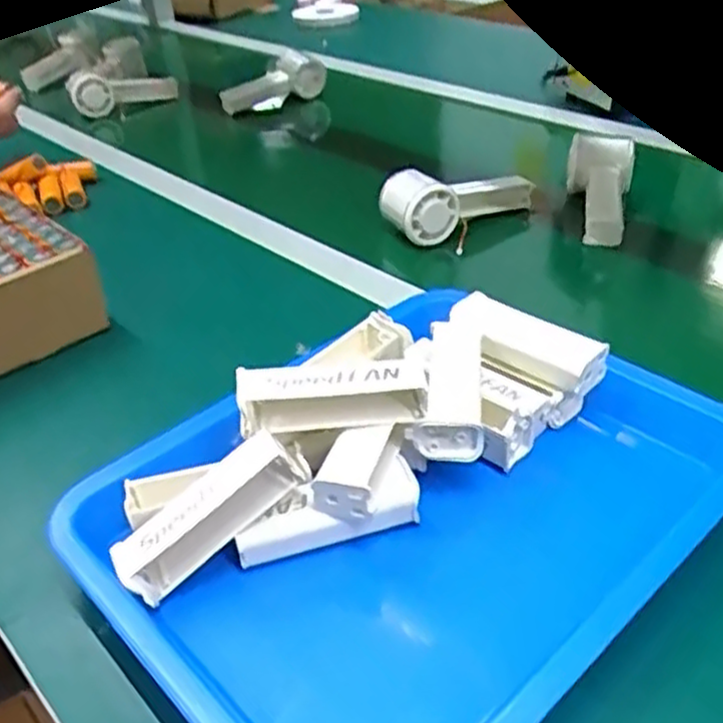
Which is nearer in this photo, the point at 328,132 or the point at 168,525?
the point at 168,525

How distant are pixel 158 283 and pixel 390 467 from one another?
13.63 inches

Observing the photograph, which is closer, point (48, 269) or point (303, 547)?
point (303, 547)

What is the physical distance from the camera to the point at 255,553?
39.5cm

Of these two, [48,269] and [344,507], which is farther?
[48,269]

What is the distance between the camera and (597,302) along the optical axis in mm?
1271

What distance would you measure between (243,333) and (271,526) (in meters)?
0.411

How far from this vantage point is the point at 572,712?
33.5 centimetres

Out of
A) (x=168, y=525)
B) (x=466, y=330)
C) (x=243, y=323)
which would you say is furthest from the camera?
(x=243, y=323)

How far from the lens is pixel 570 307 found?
49.65 inches

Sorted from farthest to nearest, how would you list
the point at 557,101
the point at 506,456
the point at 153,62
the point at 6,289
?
the point at 153,62
the point at 557,101
the point at 6,289
the point at 506,456

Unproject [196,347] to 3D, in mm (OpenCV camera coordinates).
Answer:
(-166, -14, 768)

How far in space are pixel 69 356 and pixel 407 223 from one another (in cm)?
32.1

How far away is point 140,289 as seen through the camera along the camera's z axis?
66.1 centimetres

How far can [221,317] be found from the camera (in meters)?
0.765

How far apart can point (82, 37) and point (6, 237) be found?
1.355 metres

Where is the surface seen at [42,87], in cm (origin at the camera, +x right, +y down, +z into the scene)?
(-65.5, -56.3, 156.2)

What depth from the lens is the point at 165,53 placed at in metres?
1.826

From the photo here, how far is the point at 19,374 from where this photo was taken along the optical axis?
1.972 ft

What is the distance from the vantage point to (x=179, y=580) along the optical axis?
390mm

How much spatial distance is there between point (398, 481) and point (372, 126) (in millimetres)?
1165

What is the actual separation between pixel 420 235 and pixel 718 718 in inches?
18.86

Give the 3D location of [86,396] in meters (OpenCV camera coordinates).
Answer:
(-0.248, 0.031, 0.686)
